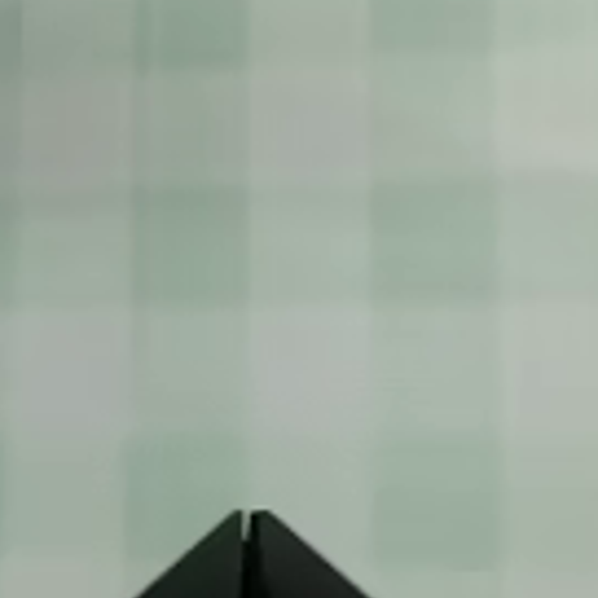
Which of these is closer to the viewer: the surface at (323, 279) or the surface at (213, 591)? the surface at (213, 591)
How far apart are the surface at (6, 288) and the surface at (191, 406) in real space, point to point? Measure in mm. roughly 78 mm
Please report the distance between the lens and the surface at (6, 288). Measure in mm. roughly 340 mm
